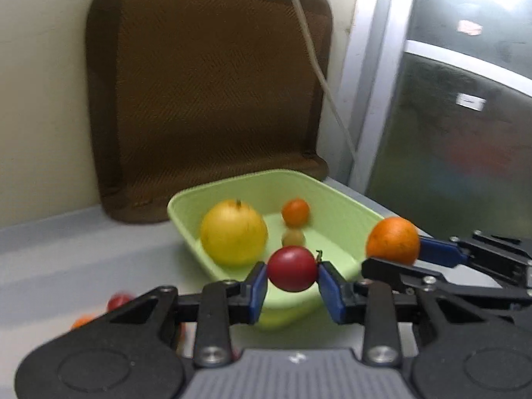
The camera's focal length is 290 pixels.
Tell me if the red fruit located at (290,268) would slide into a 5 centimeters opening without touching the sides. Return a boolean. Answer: True
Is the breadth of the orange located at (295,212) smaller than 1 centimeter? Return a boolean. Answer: False
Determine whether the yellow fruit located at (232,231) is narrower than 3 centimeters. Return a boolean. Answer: False
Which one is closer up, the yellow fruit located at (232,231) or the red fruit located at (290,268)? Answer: The red fruit
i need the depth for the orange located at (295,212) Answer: Approximately 31.5 centimeters
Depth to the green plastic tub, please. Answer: Approximately 30.9 centimeters
